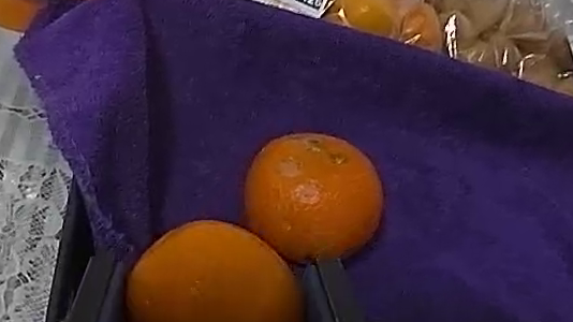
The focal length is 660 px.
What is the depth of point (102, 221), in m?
0.15
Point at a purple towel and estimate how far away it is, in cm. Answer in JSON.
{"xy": [525, 222], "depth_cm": 24.1}
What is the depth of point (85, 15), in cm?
21.5
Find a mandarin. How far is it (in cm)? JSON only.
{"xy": [312, 196], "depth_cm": 18.1}
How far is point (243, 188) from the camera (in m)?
0.21
